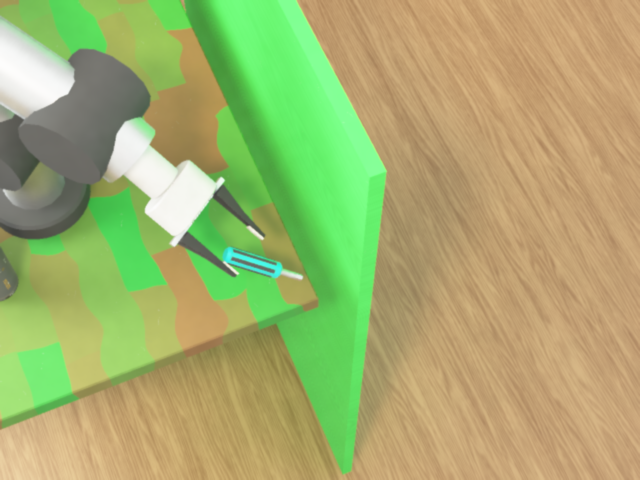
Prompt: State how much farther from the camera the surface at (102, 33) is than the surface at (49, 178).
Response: 0.22 metres

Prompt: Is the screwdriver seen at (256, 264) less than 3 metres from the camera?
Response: yes

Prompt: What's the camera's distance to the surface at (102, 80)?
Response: 1.17 metres

